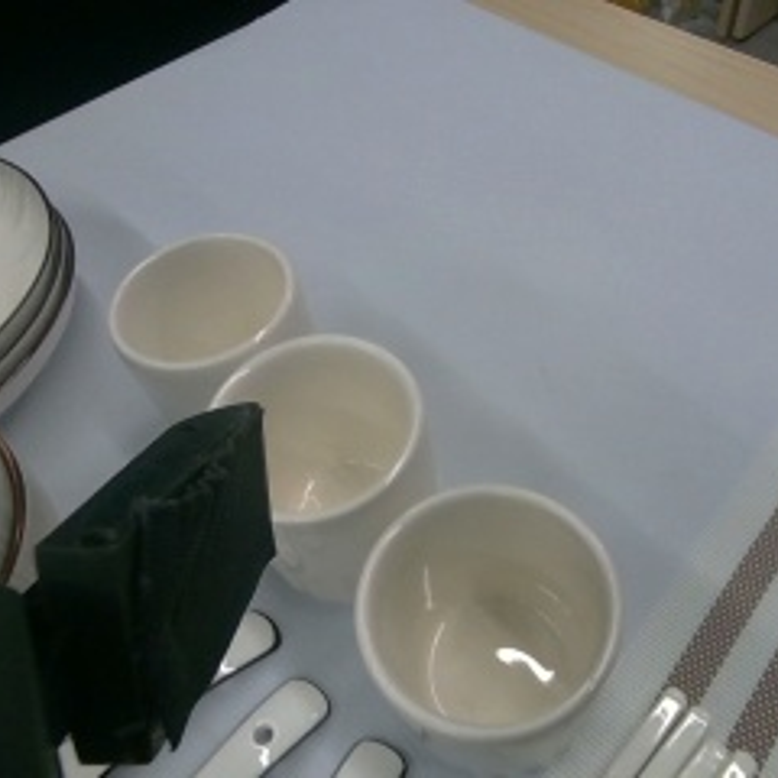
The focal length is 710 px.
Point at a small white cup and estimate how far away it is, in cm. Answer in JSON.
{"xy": [487, 594], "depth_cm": 22.2}
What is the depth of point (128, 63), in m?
0.505
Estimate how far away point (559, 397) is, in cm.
28.3
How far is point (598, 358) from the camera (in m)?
0.293
